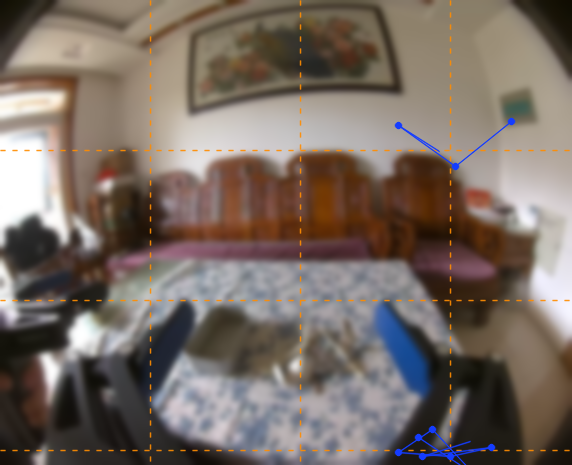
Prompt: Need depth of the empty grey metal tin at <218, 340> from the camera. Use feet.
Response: 1.7

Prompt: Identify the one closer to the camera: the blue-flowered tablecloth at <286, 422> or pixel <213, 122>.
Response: blue-flowered tablecloth at <286, 422>

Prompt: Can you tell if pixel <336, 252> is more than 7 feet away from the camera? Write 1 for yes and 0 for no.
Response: 0

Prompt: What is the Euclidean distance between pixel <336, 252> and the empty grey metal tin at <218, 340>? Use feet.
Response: 3.1

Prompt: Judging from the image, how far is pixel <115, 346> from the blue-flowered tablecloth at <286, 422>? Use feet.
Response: 1.7

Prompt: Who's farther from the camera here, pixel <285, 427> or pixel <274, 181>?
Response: pixel <274, 181>

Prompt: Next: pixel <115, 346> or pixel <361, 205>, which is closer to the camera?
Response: pixel <115, 346>

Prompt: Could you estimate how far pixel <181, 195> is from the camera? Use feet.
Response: 6.0

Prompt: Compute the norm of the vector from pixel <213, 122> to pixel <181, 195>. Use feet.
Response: 2.3

